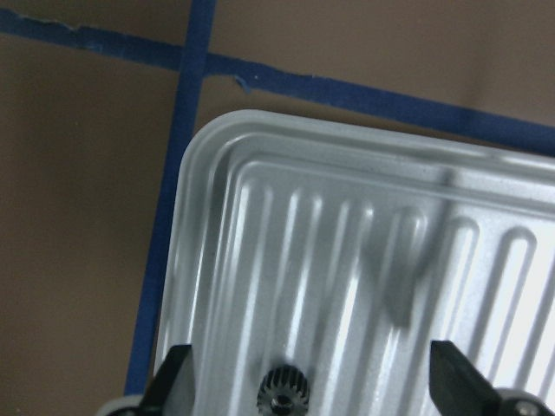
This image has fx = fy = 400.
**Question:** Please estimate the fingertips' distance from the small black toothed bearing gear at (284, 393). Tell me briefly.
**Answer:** The small black toothed bearing gear at (284, 393) sits 2.2 centimeters from the gripper's fingertips.

